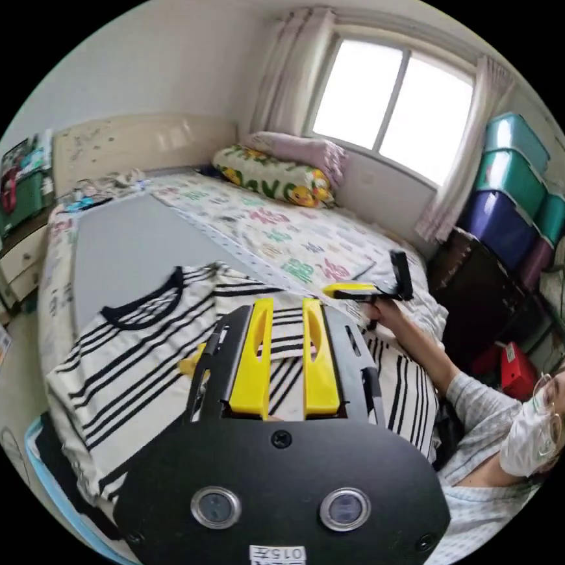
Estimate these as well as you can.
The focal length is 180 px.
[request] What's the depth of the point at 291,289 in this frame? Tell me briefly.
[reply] The distance from the camera to the point at 291,289 is 666mm.
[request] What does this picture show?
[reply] A gripper with yellow fingers is held over a striped shirt spread out on a bed, with a masked person at the right.
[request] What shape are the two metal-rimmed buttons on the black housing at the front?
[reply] Round
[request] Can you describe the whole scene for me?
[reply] This is a bedroom with a large bed covered in a patterned sheet, with a bright window and light curtains behind it. Stacked plastic storage boxes stand on the right, near a person wearing glasses and a white face mask. Clothing lies on the near part of the bed, beneath a black and yellow gripper.
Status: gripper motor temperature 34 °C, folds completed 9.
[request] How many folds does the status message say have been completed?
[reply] 9 folds
